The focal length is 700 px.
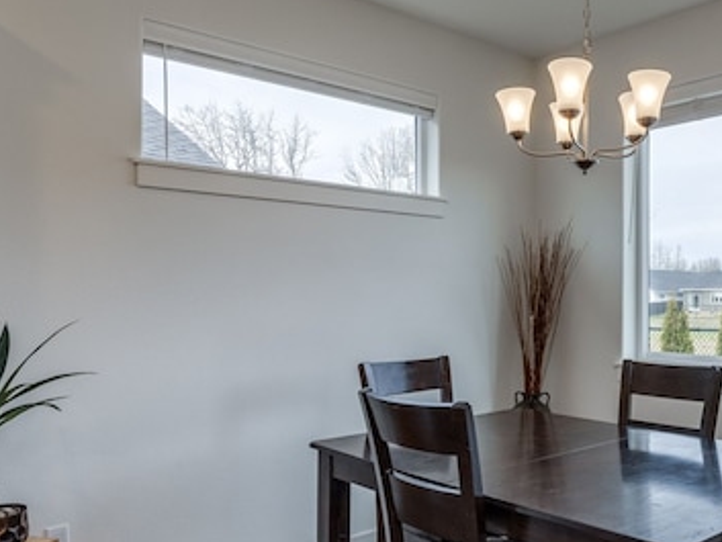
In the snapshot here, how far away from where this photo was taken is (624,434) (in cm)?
238

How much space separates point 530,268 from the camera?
13.3 ft

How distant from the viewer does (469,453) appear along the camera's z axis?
5.26 feet

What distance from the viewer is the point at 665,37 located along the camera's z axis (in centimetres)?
351

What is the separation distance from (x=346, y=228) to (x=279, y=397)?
0.85 m

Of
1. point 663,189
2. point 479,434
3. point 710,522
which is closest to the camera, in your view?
point 710,522

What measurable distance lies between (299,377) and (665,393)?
62.8 inches

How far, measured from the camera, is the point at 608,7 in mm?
3429

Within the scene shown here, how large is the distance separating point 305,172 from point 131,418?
1.32 m

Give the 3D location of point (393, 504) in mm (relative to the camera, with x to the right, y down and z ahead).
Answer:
(92, 628, 1860)

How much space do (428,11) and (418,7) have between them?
7 cm

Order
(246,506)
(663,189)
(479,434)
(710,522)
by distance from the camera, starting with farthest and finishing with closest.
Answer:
(663,189)
(246,506)
(479,434)
(710,522)

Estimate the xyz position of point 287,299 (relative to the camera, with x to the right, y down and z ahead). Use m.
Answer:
(-0.32, 0.13, 3.21)

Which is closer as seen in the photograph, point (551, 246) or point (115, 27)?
point (115, 27)

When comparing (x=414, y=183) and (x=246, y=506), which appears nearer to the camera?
(x=246, y=506)

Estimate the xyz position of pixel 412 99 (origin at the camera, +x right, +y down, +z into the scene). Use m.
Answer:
(0.28, -0.89, 3.69)

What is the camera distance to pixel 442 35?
3812mm

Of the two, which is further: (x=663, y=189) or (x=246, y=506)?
(x=663, y=189)

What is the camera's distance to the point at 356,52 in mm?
3488

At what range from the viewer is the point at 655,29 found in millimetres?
3557

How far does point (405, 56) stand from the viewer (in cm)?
366

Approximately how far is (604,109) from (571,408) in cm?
171

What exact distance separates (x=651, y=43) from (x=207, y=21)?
2222mm
